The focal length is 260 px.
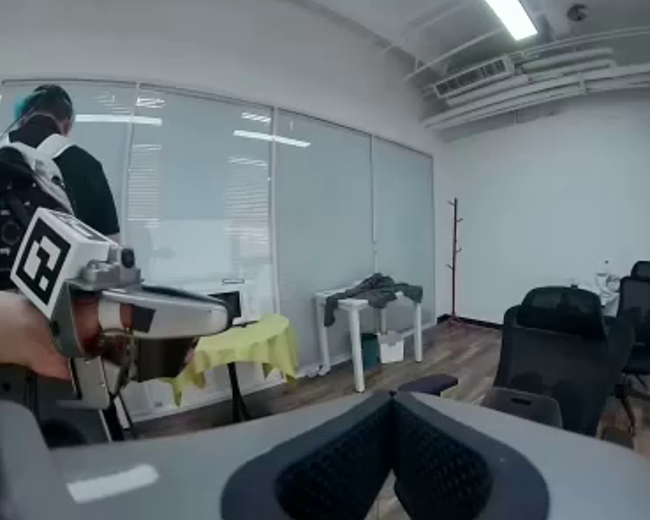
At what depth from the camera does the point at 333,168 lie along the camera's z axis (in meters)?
2.472

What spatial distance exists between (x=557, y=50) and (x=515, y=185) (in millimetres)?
1540

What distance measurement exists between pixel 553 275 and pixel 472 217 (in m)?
1.223

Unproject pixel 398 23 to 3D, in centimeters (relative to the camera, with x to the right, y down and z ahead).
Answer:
(57.8, -230.2, 201.7)

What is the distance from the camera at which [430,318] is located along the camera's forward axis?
3.281m

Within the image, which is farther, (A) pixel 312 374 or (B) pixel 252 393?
(A) pixel 312 374

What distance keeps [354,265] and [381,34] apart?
235.7 centimetres

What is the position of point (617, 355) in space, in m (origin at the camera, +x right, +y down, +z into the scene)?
(0.924, 0.324, 0.506)

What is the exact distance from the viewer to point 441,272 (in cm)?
328.7

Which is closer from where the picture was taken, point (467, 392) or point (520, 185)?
point (467, 392)

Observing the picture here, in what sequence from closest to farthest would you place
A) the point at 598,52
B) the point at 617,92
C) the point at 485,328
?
1. the point at 598,52
2. the point at 617,92
3. the point at 485,328

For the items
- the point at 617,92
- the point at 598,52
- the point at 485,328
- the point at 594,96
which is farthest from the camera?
the point at 485,328

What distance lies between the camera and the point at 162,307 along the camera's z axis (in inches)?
8.17

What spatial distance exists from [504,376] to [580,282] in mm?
1743

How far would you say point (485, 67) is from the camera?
195.6cm

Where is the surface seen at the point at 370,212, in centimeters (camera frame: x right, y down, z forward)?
(46.3, -49.7, 271.0)

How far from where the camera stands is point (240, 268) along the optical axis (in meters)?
2.109

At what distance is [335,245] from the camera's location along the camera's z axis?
2528mm

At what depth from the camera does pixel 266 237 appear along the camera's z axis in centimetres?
220.2

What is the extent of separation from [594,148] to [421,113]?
6.885 ft

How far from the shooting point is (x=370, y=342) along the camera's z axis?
7.817ft

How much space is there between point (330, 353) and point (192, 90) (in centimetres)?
245.5

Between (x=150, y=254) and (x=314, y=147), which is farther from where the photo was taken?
(x=314, y=147)
